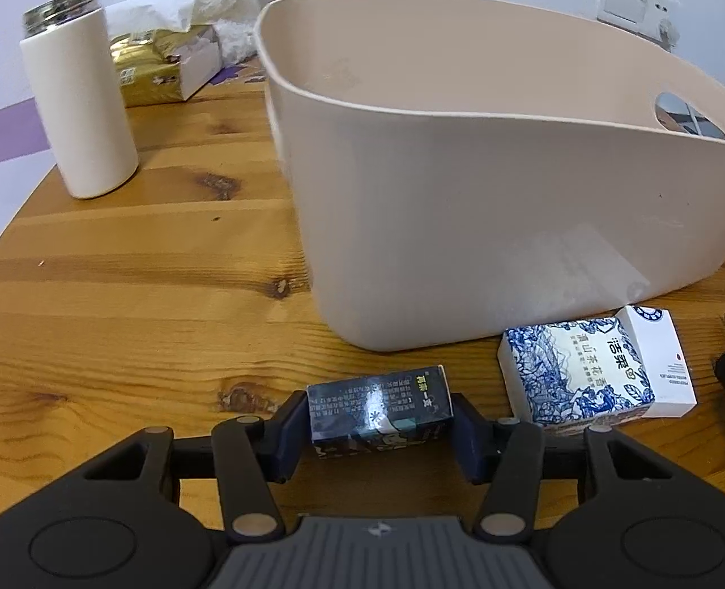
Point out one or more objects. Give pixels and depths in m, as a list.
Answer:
- big bin [492, 203]: 0.112 m
- dark box [377, 410]: 0.136 m
- blue-and-white patterned carton [572, 373]: 0.155 m

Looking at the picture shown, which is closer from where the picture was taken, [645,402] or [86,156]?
[645,402]

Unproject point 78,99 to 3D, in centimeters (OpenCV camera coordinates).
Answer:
(-18.9, -12.8, 21.1)

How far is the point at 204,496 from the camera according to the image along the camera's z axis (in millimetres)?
140

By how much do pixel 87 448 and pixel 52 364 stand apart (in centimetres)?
5.7

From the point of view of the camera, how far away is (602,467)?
72 millimetres

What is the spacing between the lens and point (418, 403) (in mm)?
137

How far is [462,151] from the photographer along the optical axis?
9.6 centimetres

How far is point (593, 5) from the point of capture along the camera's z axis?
47.0 cm

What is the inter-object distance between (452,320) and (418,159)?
0.08 meters

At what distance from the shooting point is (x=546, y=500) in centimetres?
13.8

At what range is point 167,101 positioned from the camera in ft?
1.23

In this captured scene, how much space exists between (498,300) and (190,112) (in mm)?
348

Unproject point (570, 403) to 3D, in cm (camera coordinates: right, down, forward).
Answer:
(8.1, 4.3, 14.7)

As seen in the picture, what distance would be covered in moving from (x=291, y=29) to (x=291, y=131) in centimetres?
16.0

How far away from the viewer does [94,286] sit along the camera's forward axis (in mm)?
211

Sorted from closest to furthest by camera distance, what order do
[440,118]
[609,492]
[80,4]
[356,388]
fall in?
[609,492] → [440,118] → [356,388] → [80,4]

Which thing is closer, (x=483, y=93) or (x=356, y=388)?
(x=356, y=388)
